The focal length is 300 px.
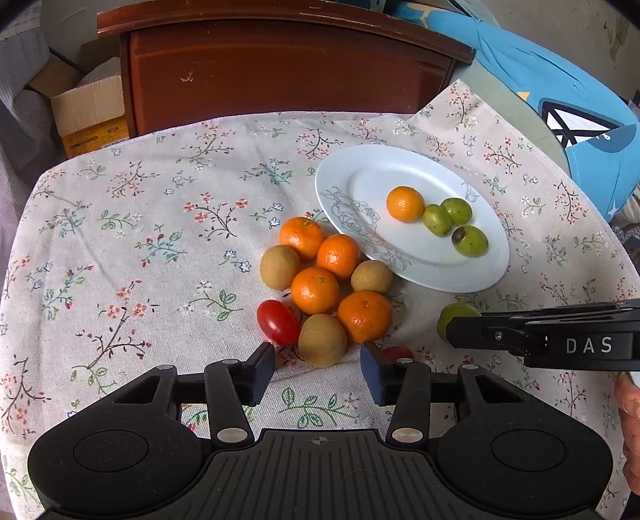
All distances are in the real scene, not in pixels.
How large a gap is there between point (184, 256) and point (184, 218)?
40 mm

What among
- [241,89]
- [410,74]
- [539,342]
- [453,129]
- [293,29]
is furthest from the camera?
[453,129]

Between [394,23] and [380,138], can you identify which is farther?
[380,138]

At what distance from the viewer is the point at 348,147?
0.304m

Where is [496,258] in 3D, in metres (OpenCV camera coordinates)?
(0.165, -0.017, 0.247)

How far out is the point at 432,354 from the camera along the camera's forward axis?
189 millimetres

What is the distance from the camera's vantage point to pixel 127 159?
0.250 m

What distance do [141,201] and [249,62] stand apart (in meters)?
0.191

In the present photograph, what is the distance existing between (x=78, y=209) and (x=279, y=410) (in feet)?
0.814

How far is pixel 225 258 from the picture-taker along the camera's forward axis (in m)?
0.206

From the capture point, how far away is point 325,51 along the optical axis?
0.279 m

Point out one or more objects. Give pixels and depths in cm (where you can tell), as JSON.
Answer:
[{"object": "dark wooden cabinet", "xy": [279, 60], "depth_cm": 27.2}, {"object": "cardboard box", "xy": [88, 107]}, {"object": "white plate", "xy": [334, 192], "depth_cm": 25.3}, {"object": "red cherry tomato", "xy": [277, 322], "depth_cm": 16.8}]

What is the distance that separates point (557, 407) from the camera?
0.174m

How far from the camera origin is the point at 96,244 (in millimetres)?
188

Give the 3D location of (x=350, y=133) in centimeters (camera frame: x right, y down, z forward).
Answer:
(3.8, -18.6, 35.7)

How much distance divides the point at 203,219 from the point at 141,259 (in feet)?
0.198

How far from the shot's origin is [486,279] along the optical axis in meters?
0.226

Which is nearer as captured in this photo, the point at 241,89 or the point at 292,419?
the point at 292,419
